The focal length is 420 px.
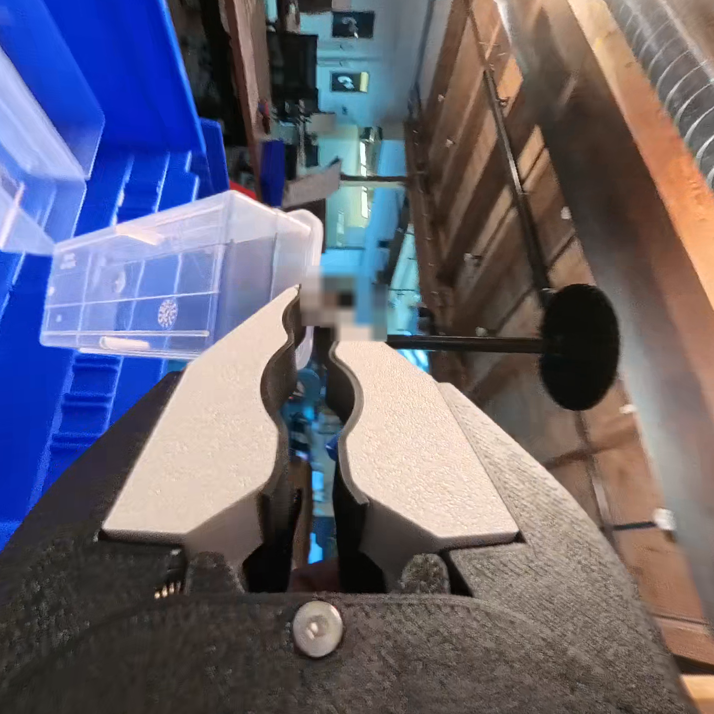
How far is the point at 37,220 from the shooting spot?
0.24m

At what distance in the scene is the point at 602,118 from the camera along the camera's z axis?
2692 mm

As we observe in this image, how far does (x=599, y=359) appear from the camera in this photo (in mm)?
1320

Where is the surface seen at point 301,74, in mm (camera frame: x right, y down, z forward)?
(-444, -2213, 3151)

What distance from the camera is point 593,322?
1339 mm

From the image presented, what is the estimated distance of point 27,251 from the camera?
0.23 m

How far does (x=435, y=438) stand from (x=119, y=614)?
0.190 ft

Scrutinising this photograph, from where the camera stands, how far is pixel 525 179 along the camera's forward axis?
4.66 meters

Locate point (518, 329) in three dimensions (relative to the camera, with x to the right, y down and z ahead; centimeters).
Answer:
(184.6, -35.3, 512.6)

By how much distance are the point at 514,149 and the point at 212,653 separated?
18.193 feet

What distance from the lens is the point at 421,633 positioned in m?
0.05

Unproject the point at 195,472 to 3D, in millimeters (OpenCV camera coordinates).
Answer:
(-29, 20, 72)

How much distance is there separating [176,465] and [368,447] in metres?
0.04

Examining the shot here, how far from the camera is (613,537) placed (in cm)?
362.6

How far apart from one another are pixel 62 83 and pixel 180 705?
337 millimetres

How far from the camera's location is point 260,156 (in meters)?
1.99
